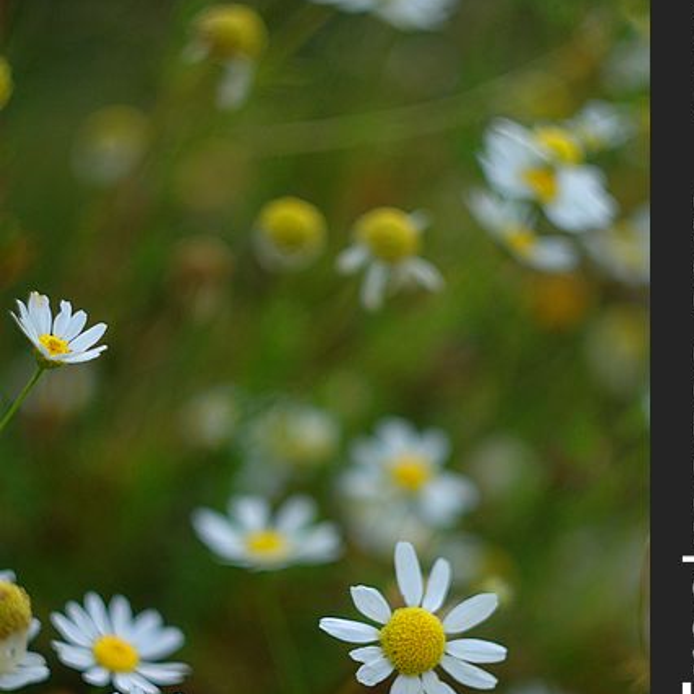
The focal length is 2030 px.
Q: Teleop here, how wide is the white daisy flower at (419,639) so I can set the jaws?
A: Measured across, the white daisy flower at (419,639) comes to 2 cm.
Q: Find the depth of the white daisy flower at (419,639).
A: The z-distance from the camera to the white daisy flower at (419,639) is 24 cm.
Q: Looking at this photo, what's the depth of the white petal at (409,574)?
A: The white petal at (409,574) is at a depth of 25 cm.
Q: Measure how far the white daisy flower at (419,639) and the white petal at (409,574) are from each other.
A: The actual distance between the white daisy flower at (419,639) and the white petal at (409,574) is close to 1 cm.
